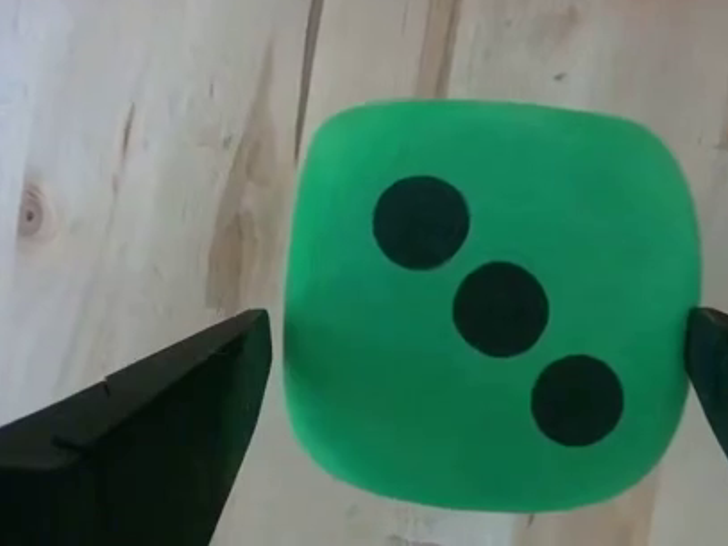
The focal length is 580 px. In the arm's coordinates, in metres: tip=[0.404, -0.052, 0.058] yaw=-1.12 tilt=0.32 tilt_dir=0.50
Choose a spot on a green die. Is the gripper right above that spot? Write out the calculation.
Green die: at (490, 326)
Spot straight below the gripper: (480, 330)
Offset right in the picture ≈ 0.002 m
Offset up in the picture ≈ 0.001 m
Picture right, in the arm's axes = (cos(yaw), sin(yaw)) = (cos(-1.12), sin(-1.12)) = (0.436, -0.900)
Picture up, in the arm's axes = (-sin(yaw), cos(yaw)) = (0.900, 0.436)
Move = offset right × picture right + offset up × picture up = 0.002 × (0.436, -0.900) + 0.001 × (0.900, 0.436) = (0.002, -0.001) m
Target = tip + move = (0.404, -0.052) + (0.002, -0.001) = (0.406, -0.053) m
Length of the move = √(0.002² + (-0.001)²) = 0.002 m
Lined up (within 0.02 m)? 0.002 < 0.02, so yes
